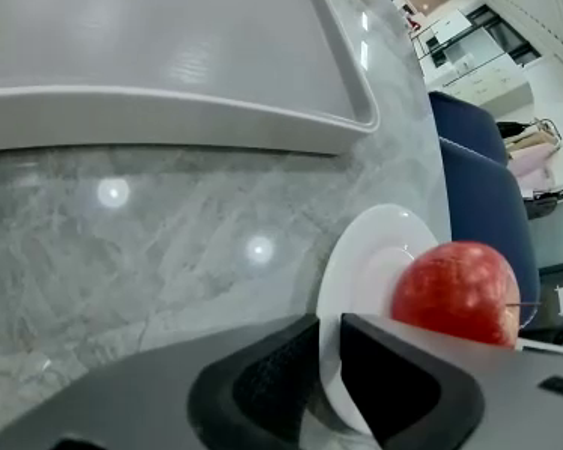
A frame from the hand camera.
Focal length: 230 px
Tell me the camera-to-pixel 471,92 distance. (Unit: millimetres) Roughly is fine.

The z-distance from the camera to pixel 471,92 is 2490mm.

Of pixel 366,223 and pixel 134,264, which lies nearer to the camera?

Looking at pixel 366,223 and pixel 134,264, what sits nearer the lens is pixel 134,264.

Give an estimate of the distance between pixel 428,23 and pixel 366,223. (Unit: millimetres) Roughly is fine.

The 3D distance between pixel 428,23 and pixel 366,223 comes to 7323mm.

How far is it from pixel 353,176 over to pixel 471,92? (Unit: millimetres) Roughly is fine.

Pixel 353,176 and pixel 471,92 sit about 4301mm from each other.

